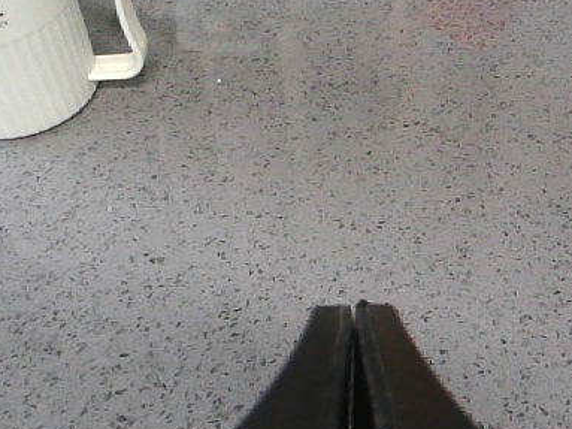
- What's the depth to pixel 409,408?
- 83mm
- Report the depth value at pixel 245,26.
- 417mm
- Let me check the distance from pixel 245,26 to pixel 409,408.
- 360mm
